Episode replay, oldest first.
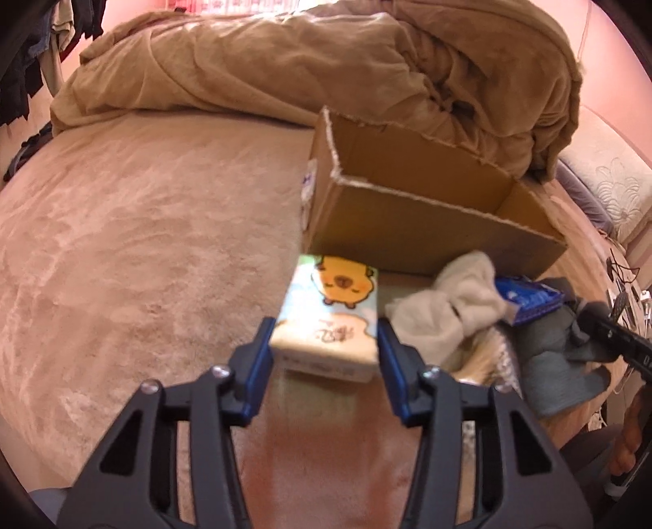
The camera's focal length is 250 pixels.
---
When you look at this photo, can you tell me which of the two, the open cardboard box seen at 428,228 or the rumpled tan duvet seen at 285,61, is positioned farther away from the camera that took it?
the rumpled tan duvet
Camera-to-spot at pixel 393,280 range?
7 in
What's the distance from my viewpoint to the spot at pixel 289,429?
4 in
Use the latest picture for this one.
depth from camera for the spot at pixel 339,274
5 in
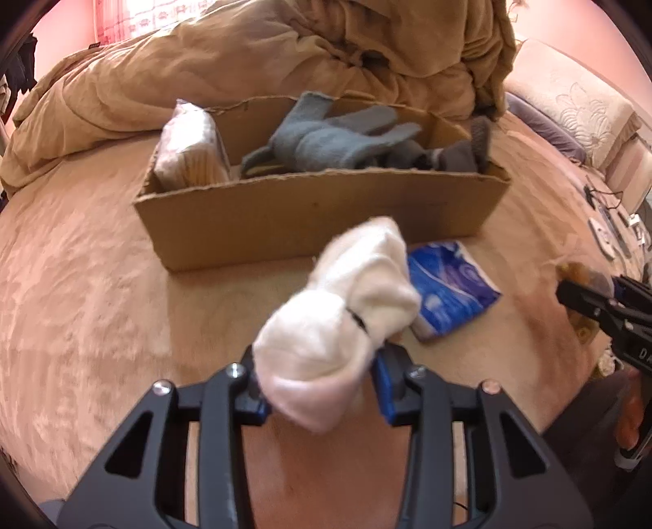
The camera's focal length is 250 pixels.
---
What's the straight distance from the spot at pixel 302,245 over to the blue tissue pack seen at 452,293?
4 in
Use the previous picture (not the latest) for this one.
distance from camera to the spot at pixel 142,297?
5 in
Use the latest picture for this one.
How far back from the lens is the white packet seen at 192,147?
4 in
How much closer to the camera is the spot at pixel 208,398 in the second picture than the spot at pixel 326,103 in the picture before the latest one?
9 in
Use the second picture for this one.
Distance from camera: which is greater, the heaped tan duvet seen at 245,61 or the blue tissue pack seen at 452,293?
the heaped tan duvet
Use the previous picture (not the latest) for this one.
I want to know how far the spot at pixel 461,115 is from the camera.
14 in
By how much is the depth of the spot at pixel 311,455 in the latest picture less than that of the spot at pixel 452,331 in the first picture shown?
1 in
